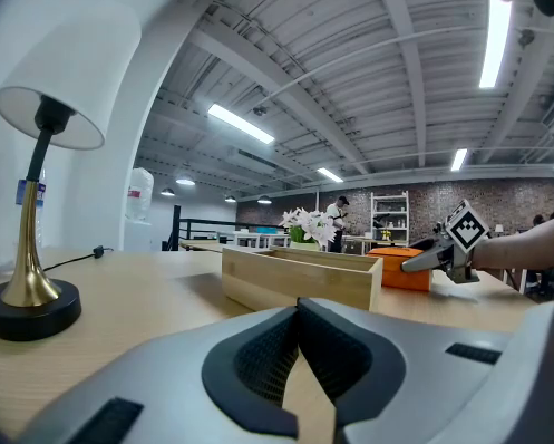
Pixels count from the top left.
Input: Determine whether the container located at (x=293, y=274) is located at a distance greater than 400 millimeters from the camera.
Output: Nope.
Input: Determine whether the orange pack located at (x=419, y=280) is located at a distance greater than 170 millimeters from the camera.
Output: Yep.
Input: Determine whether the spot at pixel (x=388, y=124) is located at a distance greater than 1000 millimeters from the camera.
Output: Yep.
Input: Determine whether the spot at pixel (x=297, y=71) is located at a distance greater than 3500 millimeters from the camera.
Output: Nope.
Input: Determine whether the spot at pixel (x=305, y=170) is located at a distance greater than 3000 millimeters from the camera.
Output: Yep.
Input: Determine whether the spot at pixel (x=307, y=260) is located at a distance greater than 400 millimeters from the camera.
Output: Nope.
